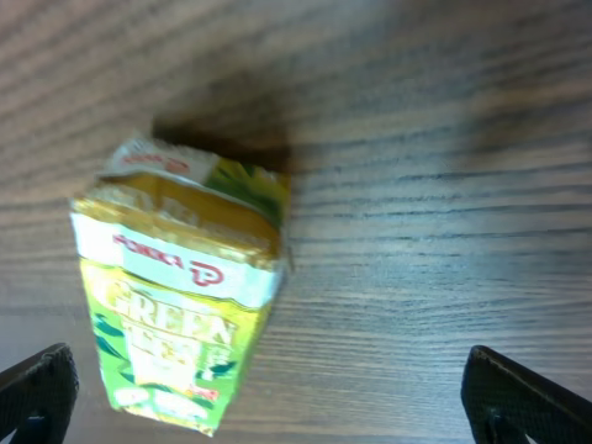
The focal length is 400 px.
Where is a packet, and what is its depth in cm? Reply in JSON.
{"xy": [179, 213], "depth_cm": 9.9}
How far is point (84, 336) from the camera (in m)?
0.234
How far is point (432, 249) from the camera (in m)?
0.131
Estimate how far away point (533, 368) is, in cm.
14.9
